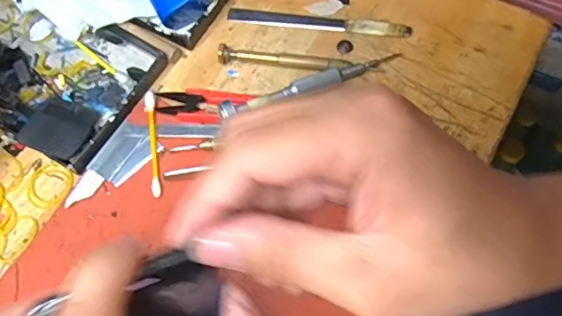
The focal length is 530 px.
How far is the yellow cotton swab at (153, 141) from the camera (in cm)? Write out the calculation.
Edge pixels: (149, 90), (157, 198)
Physical size across the line of sight: about 6.9 cm
Size in pixels = sqrt((157 - 149)^2 + (198 - 90)^2) = 108 px
Distance from the camera = focal length * physical size / size in pixels = 530 * 6.9 / 108 = 33.9 cm
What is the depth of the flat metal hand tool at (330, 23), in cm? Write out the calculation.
Edge pixels: (227, 14), (411, 30)
Physical size across the line of sight: about 13.0 cm
Size in pixels = sqrt((411 - 227)^2 + (30 - 14)^2) = 185 px
Distance from the camera = focal length * physical size / size in pixels = 530 * 13.0 / 185 = 37.2 cm
